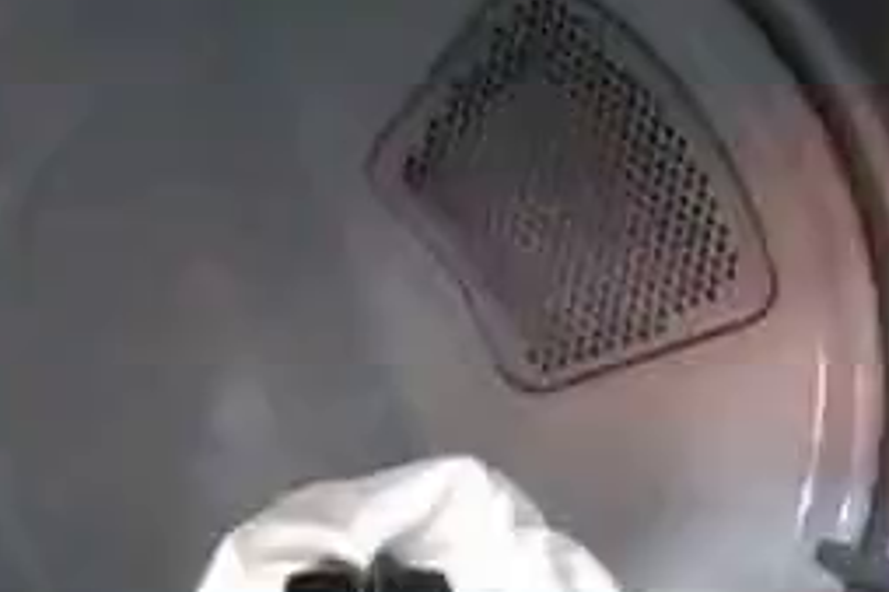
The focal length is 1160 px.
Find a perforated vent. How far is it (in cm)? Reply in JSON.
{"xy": [551, 169], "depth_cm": 67.4}
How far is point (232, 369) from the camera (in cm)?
70.0
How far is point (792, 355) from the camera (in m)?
0.649
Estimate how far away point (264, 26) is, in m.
0.684
